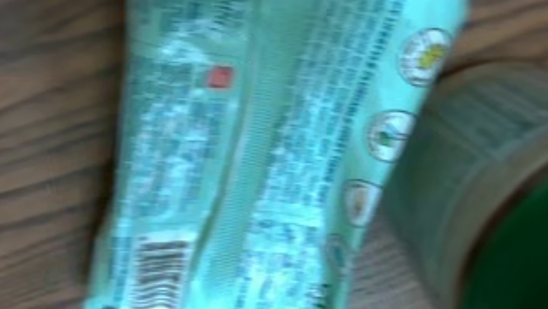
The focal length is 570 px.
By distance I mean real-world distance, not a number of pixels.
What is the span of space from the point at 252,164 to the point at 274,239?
0.077ft

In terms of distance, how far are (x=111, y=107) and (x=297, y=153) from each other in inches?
2.04

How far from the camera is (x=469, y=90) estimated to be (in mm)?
143

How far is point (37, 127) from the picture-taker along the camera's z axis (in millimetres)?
148

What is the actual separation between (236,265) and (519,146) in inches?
2.96

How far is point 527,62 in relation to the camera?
0.525 feet

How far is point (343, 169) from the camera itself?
0.448ft

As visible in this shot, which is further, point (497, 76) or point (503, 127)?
point (497, 76)

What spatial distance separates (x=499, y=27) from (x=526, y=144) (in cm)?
5.2

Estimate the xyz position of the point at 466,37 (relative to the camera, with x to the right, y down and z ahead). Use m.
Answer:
(0.052, -0.031, 0.155)

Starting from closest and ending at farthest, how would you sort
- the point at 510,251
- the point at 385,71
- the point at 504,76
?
the point at 510,251 → the point at 385,71 → the point at 504,76

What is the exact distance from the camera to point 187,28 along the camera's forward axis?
11.8 centimetres

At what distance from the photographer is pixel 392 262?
0.592ft

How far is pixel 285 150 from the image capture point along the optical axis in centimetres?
13.4

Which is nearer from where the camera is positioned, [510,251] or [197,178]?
[510,251]

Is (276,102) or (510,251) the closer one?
(510,251)

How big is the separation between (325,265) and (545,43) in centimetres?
8.7

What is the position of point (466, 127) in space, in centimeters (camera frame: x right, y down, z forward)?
(4.4, -0.6, 13.1)

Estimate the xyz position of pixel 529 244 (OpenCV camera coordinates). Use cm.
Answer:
(4.5, 1.6, 10.0)

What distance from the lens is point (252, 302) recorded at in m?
0.157

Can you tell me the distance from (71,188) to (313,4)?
0.278 ft

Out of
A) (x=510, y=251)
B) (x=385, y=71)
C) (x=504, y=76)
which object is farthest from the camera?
(x=504, y=76)

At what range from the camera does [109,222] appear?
0.140 metres
